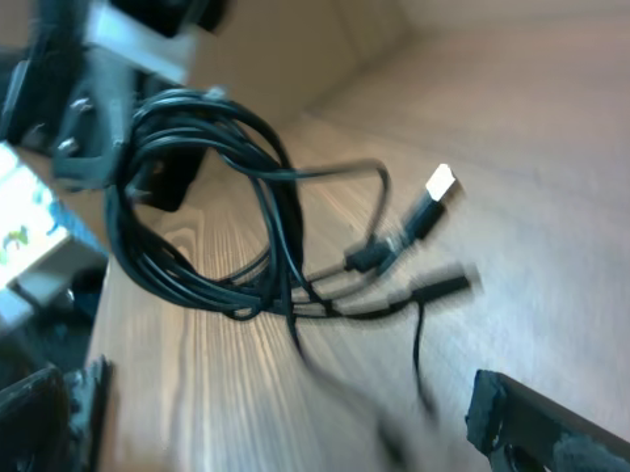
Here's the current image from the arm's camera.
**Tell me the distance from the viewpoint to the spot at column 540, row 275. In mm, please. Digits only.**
317

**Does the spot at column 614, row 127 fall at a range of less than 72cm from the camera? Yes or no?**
yes

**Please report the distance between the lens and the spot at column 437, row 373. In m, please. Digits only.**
0.302

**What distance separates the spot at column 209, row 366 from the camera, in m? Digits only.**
0.435

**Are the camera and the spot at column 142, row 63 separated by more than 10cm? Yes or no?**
yes

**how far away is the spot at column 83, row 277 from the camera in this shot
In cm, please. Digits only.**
215.6

